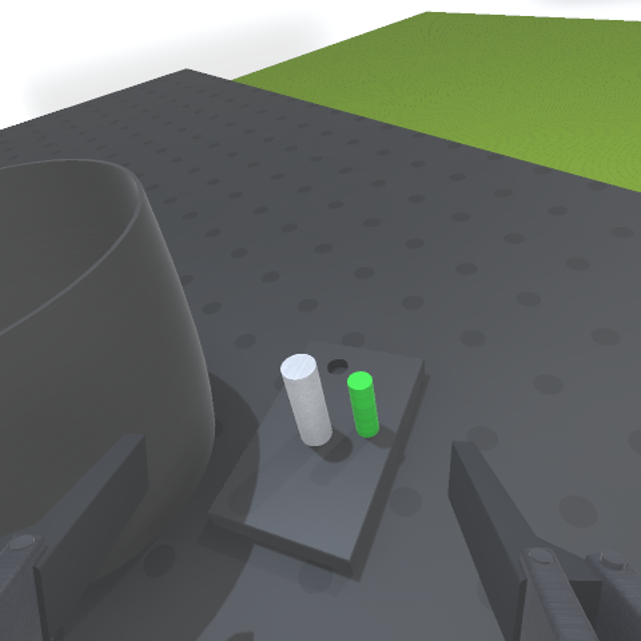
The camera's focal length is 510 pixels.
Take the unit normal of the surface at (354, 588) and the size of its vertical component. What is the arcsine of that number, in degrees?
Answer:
About 90°
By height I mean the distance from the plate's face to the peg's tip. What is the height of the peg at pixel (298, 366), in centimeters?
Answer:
About 5 cm
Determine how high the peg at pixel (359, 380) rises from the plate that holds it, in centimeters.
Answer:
About 3 cm
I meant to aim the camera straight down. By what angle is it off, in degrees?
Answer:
About 51°
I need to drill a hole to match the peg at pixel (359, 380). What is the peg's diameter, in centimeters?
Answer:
About 1 cm
